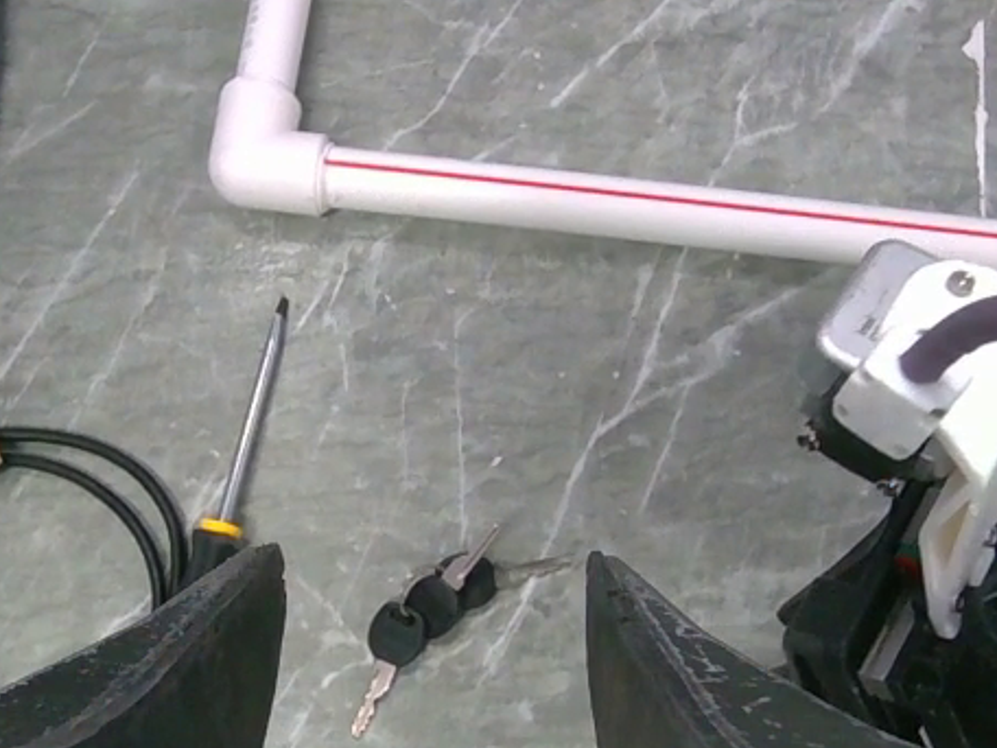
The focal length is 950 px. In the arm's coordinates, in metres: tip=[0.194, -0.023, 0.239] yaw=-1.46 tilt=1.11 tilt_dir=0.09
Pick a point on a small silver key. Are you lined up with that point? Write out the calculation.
Small silver key: pixel (381, 665)
Going straight down, the gripper lands at: (437, 629)
Offset right in the image: about -0.021 m
Offset up in the image: about -0.015 m
Image right, in the arm's axes = (cos(yaw), sin(yaw)) = (cos(-1.46), sin(-1.46)) = (0.111, -0.994)
Image up, in the arm's axes = (-sin(yaw), cos(yaw)) = (0.994, 0.111)
Move = offset right * image right + offset up * image up = -0.021 * (0.111, -0.994) + (-0.015) * (0.994, 0.111) = (-0.017, 0.019) m
New position = tip + move = (0.194, -0.023) + (-0.017, 0.019) = (0.177, -0.004) m
Length of the move = sqrt((-0.017)^2 + 0.019^2) = 0.025 m
Lined up (within 0.02 m)? 0.025 >= 0.02, so no
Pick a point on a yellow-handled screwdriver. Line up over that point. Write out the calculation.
Yellow-handled screwdriver: pixel (226, 523)
Going straight down, the gripper lands at: (437, 629)
Offset right in the image: about -0.082 m
Offset up in the image: about 0.038 m
Image right, in the arm's axes = (cos(yaw), sin(yaw)) = (cos(-1.46), sin(-1.46)) = (0.111, -0.994)
Image up, in the arm's axes = (-sin(yaw), cos(yaw)) = (0.994, 0.111)
Move = offset right * image right + offset up * image up = -0.082 * (0.111, -0.994) + 0.038 * (0.994, 0.111) = (0.029, 0.086) m
New position = tip + move = (0.194, -0.023) + (0.029, 0.086) = (0.223, 0.063) m
Length of the move = sqrt(0.029^2 + 0.086^2) = 0.091 m
Lined up before the move (within 0.02 m)? 0.091 >= 0.02, so no
